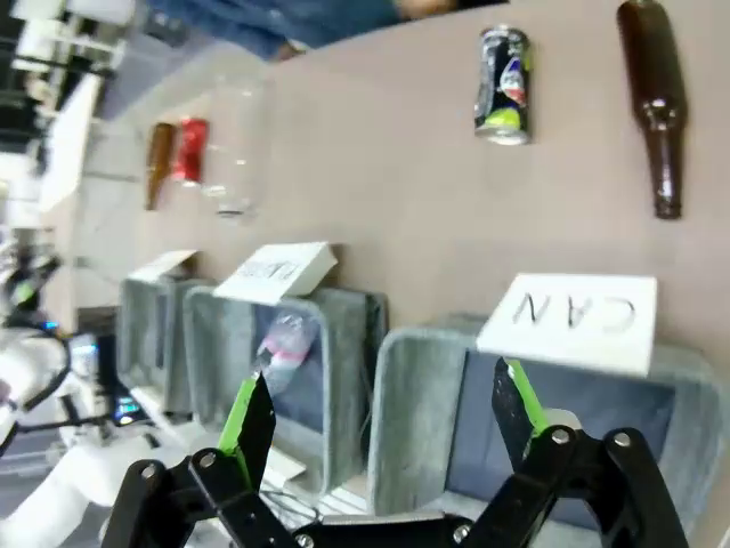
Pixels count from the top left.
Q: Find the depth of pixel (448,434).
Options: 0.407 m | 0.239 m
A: 0.407 m
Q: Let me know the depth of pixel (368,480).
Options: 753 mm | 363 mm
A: 363 mm
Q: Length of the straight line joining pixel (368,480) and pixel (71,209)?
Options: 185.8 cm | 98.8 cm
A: 185.8 cm
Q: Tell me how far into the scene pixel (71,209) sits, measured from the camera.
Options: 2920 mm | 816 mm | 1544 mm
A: 1544 mm
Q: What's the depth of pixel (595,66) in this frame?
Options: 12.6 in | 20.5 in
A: 12.6 in
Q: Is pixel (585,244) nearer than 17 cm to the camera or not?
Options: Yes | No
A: No
